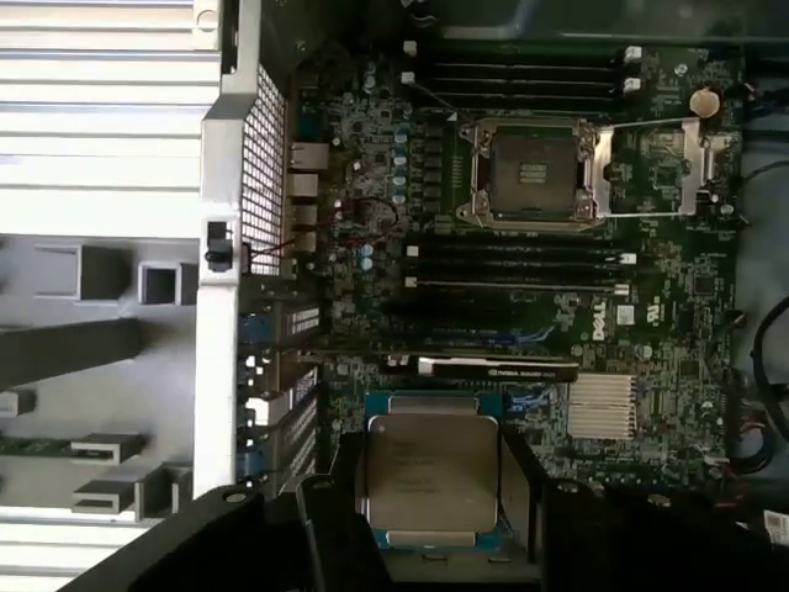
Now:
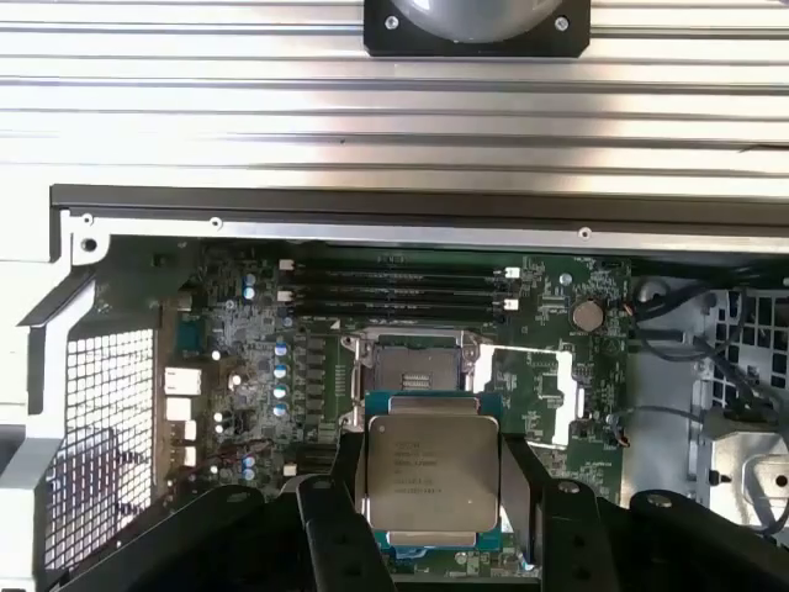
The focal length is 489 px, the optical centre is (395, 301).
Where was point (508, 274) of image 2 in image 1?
[630, 53]
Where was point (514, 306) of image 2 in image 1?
[636, 85]
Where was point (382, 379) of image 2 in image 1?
[499, 170]
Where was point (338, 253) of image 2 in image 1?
[455, 45]
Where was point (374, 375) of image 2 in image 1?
[491, 166]
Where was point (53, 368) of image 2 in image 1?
[244, 29]
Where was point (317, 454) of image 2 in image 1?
[435, 243]
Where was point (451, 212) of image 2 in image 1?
out of view
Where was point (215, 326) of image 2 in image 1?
[331, 119]
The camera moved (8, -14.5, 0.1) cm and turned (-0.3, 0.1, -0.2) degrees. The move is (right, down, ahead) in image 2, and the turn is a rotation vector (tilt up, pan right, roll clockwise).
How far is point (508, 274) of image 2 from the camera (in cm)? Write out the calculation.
In image 1: (630, 53)
Lens distortion: small
With the camera's turn undone = (630, 53) rotated by (0.3, -0.1, 0.2) degrees = (630, 51)
Parallax in y = 51 - 274 = -223 px
Pixels from centre = 51 - 301 = -250 px
Depth = (focal length * move down - pixels from centre * move ahead) / parallax = (489 * (-14.5) - (-250) * 0.1) / (-223) = (-7090.5 - (-25)) / (-223) = -7065.5 / (-223) = 31.7 cm
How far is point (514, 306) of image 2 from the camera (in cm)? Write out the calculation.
In image 1: (636, 85)
Lens distortion: small
With the camera's turn undone = (636, 85) rotated by (0.3, -0.1, 0.2) degrees = (636, 83)
Parallax in y = 83 - 306 = -223 px
Pixels from centre = 83 - 301 = -218 px
Depth = (focal length * move down - pixels from centre * move ahead) / parallax = (489 * (-14.5) - (-218) * 0.1) / (-223) = (-7090.5 - (-21.8)) / (-223) = -7068.7 / (-223) = 31.7 cm
